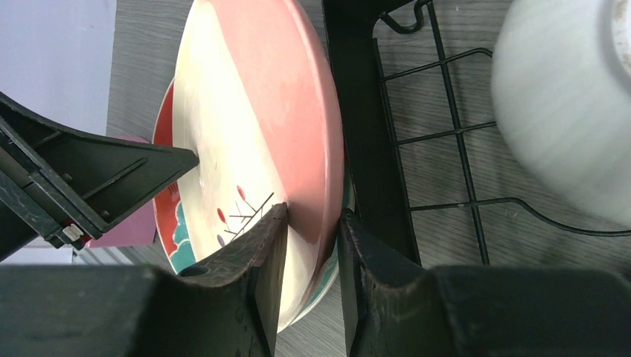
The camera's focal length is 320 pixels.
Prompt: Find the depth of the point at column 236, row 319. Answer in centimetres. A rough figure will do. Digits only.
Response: 6

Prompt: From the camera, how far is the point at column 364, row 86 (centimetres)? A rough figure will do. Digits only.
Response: 17

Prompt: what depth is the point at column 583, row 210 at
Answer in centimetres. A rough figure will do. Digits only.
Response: 11

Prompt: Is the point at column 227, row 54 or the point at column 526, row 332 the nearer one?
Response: point at column 526, row 332

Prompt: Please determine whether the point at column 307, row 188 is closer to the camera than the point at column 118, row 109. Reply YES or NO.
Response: YES.

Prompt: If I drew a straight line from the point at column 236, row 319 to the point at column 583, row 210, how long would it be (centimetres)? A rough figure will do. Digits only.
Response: 12

